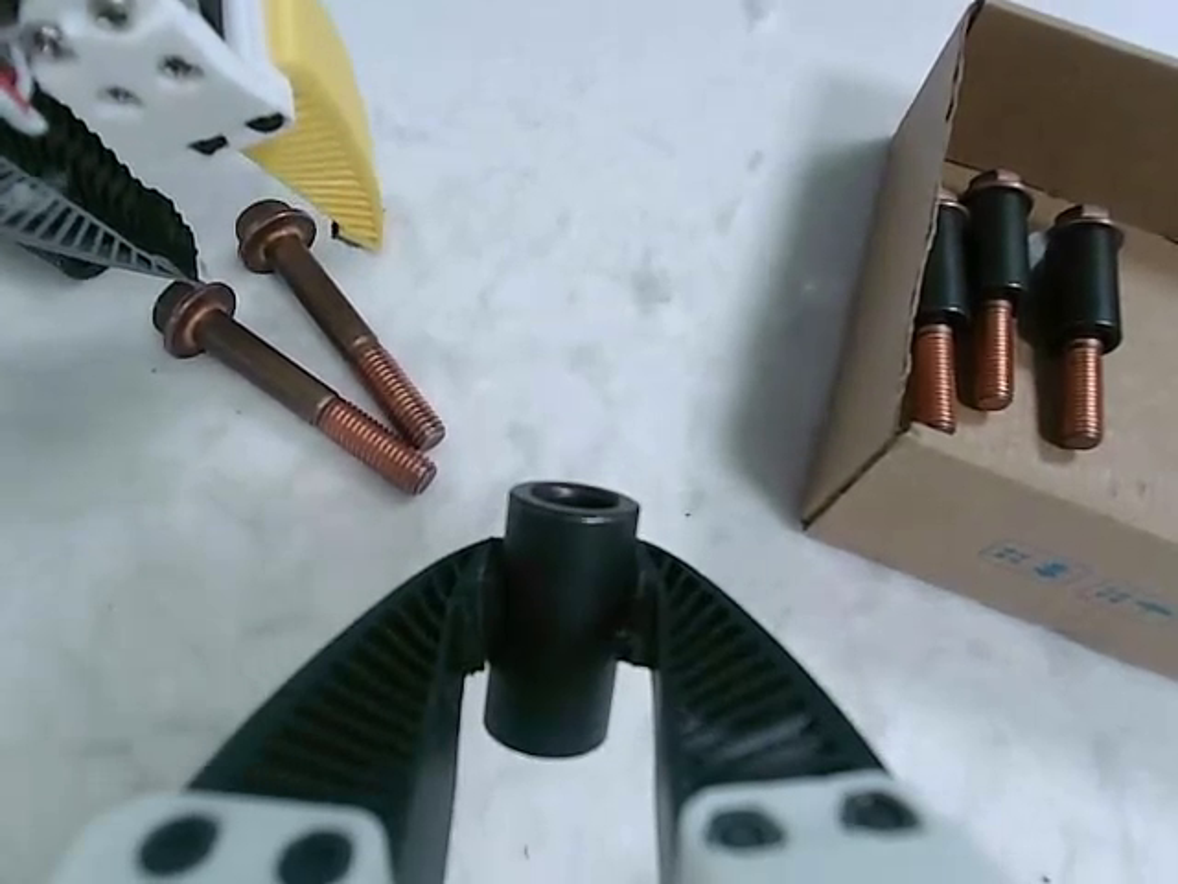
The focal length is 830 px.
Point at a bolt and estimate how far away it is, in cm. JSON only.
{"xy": [194, 321], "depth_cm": 18.4}
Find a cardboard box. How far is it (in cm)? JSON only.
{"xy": [1061, 538], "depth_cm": 14.8}
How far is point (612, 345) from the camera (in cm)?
20.8
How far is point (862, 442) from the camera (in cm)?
16.0
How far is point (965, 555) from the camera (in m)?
0.162
